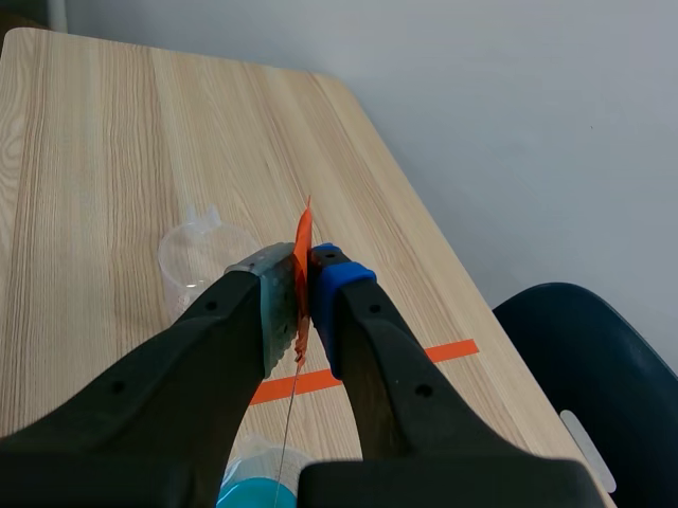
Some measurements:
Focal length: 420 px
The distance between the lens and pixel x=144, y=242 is 18.6 in.
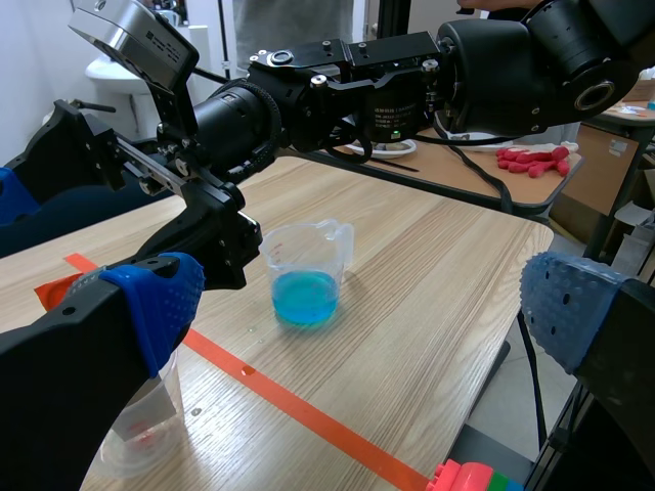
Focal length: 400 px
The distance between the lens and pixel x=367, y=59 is 10.5 in.
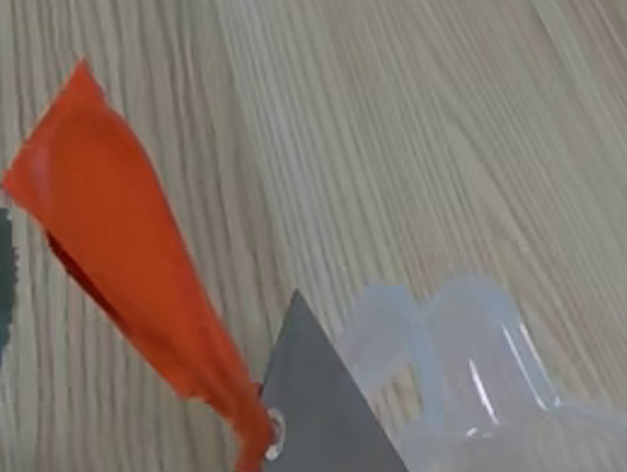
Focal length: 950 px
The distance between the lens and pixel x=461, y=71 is 14.5 in.
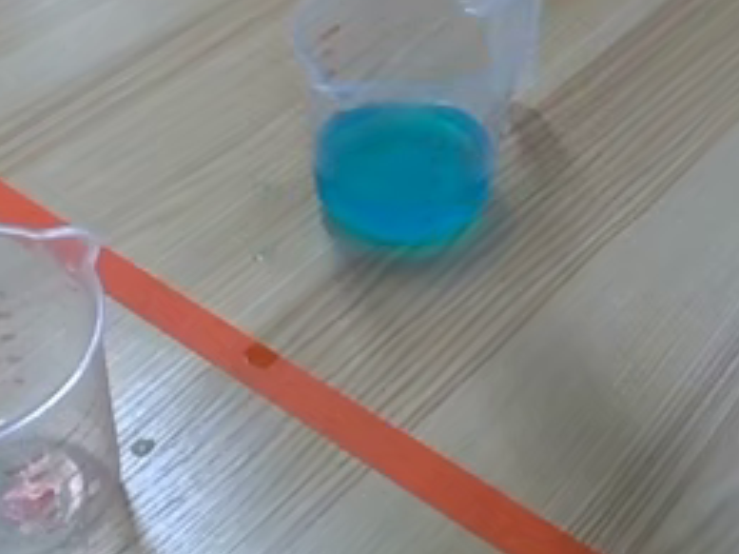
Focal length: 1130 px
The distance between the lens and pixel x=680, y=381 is 16.7 in.
